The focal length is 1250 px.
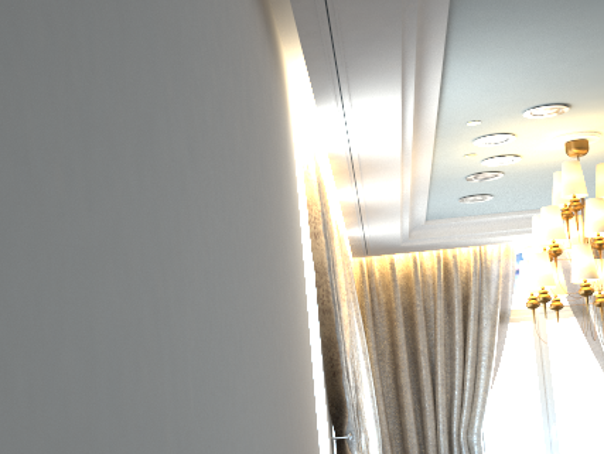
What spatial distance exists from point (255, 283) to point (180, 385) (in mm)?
2507

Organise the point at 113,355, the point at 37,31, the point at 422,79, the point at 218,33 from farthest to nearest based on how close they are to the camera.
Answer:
the point at 422,79 > the point at 218,33 > the point at 113,355 > the point at 37,31

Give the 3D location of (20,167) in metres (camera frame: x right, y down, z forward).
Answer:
(-0.51, -0.11, 2.25)

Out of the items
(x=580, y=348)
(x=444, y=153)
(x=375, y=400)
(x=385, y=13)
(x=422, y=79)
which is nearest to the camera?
(x=385, y=13)

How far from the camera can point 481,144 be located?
13.1 m

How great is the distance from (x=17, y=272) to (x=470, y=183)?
13054 mm

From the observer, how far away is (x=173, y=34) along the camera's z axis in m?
4.29

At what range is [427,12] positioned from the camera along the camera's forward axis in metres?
8.91

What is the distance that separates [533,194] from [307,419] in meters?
7.77

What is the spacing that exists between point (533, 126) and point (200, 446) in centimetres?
916

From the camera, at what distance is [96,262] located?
109 inches

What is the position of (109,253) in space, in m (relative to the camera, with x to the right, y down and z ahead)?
(-0.45, 0.06, 2.92)

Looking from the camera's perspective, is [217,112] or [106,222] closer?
[106,222]

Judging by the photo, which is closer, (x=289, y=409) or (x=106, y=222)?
(x=106, y=222)

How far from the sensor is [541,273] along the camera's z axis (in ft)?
41.4

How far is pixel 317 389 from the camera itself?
11.5 metres

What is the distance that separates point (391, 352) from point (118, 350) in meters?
15.3

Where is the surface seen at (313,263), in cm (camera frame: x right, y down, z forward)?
(10, 34, 1167)

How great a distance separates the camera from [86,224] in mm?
2722

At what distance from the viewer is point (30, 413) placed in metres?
2.14

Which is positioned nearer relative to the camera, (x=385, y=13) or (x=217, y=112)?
(x=217, y=112)

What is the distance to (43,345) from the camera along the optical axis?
2.27 metres

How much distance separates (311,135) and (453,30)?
2508mm
